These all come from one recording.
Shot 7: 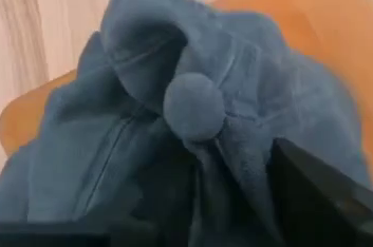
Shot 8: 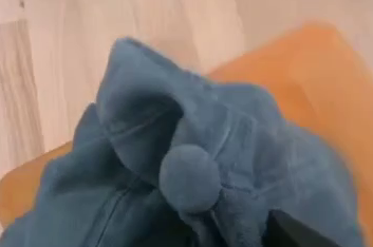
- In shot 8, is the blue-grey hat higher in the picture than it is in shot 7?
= no
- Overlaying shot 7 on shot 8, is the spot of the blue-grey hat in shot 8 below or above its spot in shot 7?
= below
